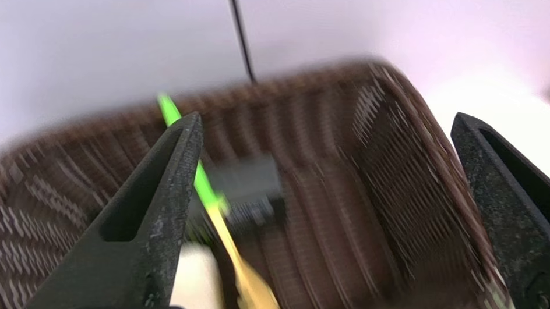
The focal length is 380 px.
Prompt: Could you check which is nearer to the camera, the spot at pixel (302, 248) or the spot at pixel (121, 28)?
Response: Pretty sure it's the spot at pixel (121, 28).

Prompt: Between the spot at pixel (306, 251) and the spot at pixel (465, 225), what's the distance? [cm]
Response: Roughly 12.9cm in a straight line.

Prompt: Taking depth into account, what's the distance between the spot at pixel (431, 173) and the spot at pixel (121, 28)? [cm]
Response: Just about 21.7cm.

Prompt: quick check: the spot at pixel (465, 225) or the spot at pixel (232, 216) closer to cam?
Response: It looks like the spot at pixel (465, 225) is nearer.

Prompt: Estimate the real-world distance between the spot at pixel (302, 248) and the spot at pixel (132, 149). [cm]
Response: Somewhere around 15.6cm.

Prompt: What's the distance from my viewpoint to the spot at pixel (431, 173)? [cm]
Response: 24.3cm.

Prompt: What's the range from the camera to the spot at pixel (306, 251)? [cm]
Response: About 30.6cm.

